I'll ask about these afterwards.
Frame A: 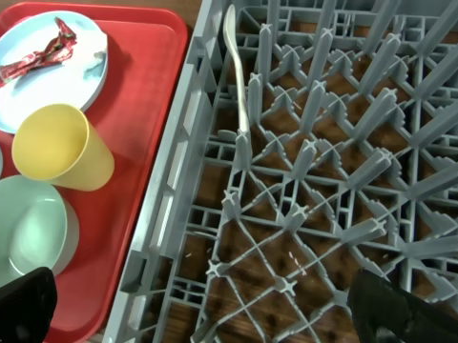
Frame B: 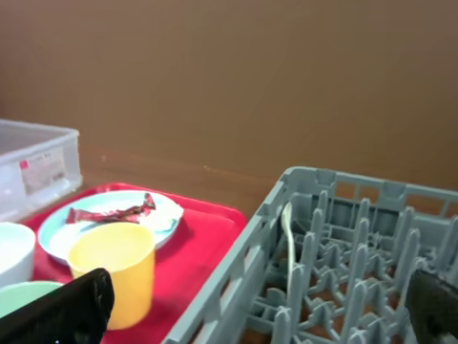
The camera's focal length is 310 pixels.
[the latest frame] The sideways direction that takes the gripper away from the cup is right.
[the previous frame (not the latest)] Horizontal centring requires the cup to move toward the right.
